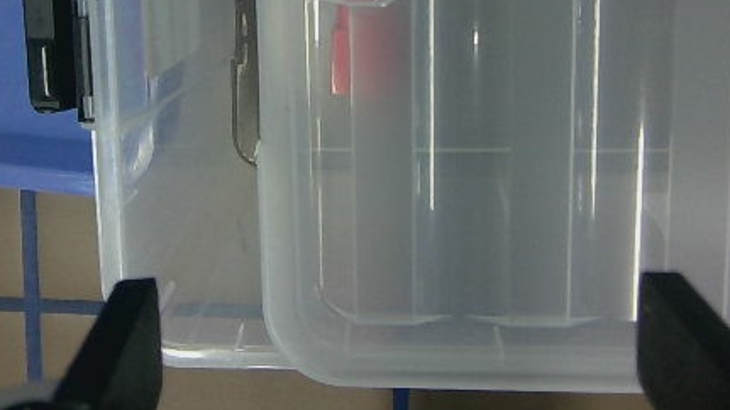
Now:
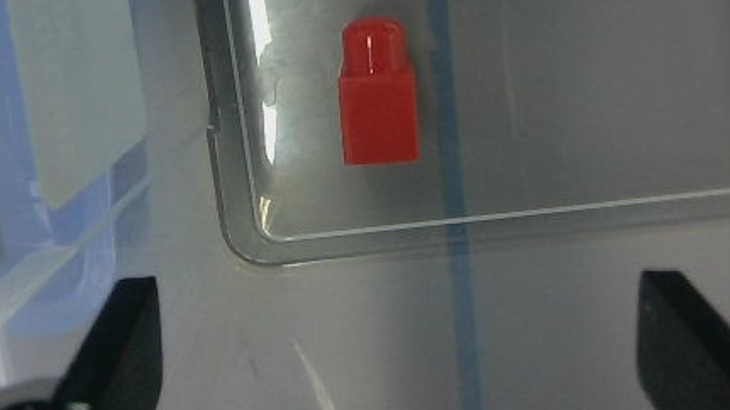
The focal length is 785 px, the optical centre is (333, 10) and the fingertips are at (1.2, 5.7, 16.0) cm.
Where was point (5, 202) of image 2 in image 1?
[125, 70]
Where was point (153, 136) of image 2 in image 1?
[198, 55]
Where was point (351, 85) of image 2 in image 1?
[342, 36]
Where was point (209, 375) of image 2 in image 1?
[210, 247]
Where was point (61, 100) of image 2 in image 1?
[158, 11]
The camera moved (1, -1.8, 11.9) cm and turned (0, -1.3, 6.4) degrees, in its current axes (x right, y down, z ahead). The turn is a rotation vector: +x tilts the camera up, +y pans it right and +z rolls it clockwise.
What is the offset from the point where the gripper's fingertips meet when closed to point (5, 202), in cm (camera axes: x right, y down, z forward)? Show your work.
In image 1: (125, 70)
Lens distortion: small
With the camera's turn undone = (125, 70) rotated by (0, 1.3, -6.4) degrees = (152, 91)
Disparity in x = 152 − 5 = 147 px
Pixels from centre = 152 − 333 = -181 px
Depth = (focal length × move right − pixels from centre × move ahead) ÷ disparity = (785 × 1 − (-181) × 11.9) ÷ 147 = (785 − (-2153.9)) ÷ 147 = 2938.9 ÷ 147 = 20.0 cm
Right of the camera = (x − centre x) × depth ÷ focal length = (5 − 333) × 20.0 ÷ 785 = -8.4 cm
Down from the camera = (y − centre y) × depth ÷ focal length = (202 − 10) × 20.0 ÷ 785 = 4.9 cm
Offset = (right, down, depth) − fingertips = (-8.4, 4.9, 20.0) − (1.2, 5.7, 16.0) = (-9.6, -0.8, 4.0) cm
Is that point where the fingertips would close? no
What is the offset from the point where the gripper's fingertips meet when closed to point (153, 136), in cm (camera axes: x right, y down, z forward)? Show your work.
In image 1: (198, 55)
Lens distortion: small
With the camera's turn undone = (198, 55) rotated by (0, 1.3, -6.4) degrees = (222, 69)
Disparity in x = 222 − 153 = 69 px
Pixels from centre = 222 − 333 = -111 px
Depth = (focal length × move right − pixels from centre × move ahead) ÷ disparity = (785 × 1 − (-111) × 11.9) ÷ 69 = (785 − (-1320.9)) ÷ 69 = 2105.9 ÷ 69 = 30.5 cm
Right of the camera = (x − centre x) × depth ÷ focal length = (153 − 333) × 30.5 ÷ 785 = -7.0 cm
Down from the camera = (y − centre y) × depth ÷ focal length = (136 − 10) × 30.5 ÷ 785 = 4.9 cm
Offset = (right, down, depth) − fingertips = (-7.0, 4.9, 30.5) − (1.2, 5.7, 16.0) = (-8.2, -0.8, 14.5) cm
Is that point where the fingertips would close? no
